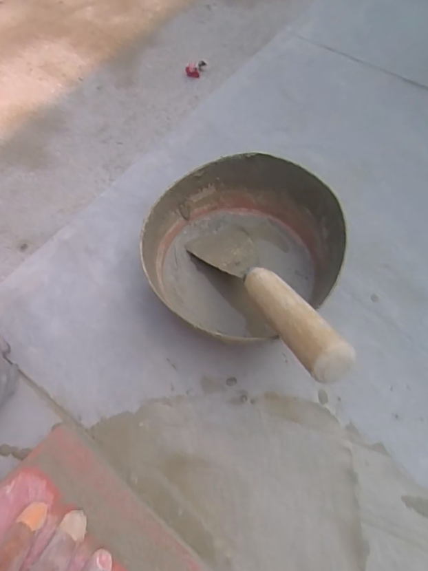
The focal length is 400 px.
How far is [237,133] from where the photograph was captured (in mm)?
515

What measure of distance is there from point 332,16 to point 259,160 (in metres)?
0.387

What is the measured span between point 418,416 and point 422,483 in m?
0.054

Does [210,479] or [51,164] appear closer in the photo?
[210,479]

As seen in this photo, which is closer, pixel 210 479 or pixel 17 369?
pixel 210 479

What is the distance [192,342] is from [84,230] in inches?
7.27

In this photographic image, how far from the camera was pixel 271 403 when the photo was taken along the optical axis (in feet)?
1.185

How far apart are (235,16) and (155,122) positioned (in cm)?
29.7

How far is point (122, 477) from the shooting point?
0.331 metres

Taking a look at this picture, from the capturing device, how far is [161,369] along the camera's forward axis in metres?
0.374

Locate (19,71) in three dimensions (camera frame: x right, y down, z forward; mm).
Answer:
(-294, -324, 601)

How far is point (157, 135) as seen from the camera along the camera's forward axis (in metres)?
0.520

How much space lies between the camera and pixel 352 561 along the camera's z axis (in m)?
0.303

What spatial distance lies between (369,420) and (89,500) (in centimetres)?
24.3

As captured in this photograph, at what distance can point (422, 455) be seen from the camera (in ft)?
1.105

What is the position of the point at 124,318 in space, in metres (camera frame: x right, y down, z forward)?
(-0.090, 0.033, 0.397)

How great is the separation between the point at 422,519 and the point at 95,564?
0.818 feet

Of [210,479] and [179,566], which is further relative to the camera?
[210,479]

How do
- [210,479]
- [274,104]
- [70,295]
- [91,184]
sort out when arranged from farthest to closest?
[274,104], [91,184], [70,295], [210,479]

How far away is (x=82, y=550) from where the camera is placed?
11.18 inches

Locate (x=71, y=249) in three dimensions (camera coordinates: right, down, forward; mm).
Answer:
(-158, -40, 438)

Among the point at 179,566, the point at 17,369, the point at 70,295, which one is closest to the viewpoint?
the point at 179,566

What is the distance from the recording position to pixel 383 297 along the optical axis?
40.7 cm
